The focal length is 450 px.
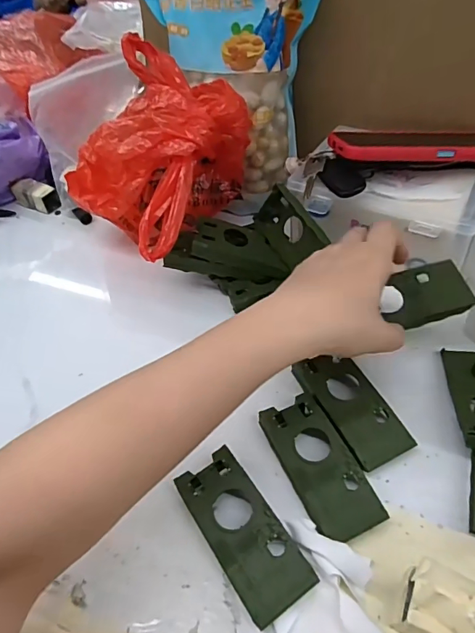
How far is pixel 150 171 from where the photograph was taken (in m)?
0.43

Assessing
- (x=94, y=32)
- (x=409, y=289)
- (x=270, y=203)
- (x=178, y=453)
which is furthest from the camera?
(x=94, y=32)

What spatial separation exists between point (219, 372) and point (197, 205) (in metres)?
0.26

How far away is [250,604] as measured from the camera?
27.0 centimetres

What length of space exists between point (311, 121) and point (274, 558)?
44.9 cm

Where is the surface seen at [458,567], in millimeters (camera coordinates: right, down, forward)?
(143, 163, 289)

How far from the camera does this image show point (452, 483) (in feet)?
1.05

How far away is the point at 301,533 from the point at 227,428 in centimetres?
8.9

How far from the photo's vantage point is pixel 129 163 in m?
0.44

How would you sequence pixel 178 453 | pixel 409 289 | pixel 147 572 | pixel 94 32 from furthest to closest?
pixel 94 32
pixel 409 289
pixel 147 572
pixel 178 453

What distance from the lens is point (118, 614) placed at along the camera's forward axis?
0.28 m

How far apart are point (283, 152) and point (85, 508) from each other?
41.2cm

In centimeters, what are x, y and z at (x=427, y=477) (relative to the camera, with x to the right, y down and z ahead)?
(13.8, 11.7, 32.5)

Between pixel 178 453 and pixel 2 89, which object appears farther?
pixel 2 89

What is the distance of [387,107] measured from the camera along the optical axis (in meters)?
0.49

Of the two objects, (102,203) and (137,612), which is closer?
(137,612)

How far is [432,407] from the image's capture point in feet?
1.19

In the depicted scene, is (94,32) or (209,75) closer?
(209,75)

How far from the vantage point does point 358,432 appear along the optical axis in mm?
335

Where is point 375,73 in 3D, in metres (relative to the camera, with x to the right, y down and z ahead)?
(0.147, -0.258, 0.475)

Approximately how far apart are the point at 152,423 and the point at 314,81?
0.42 m

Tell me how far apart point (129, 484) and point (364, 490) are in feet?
0.52

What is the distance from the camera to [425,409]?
362mm
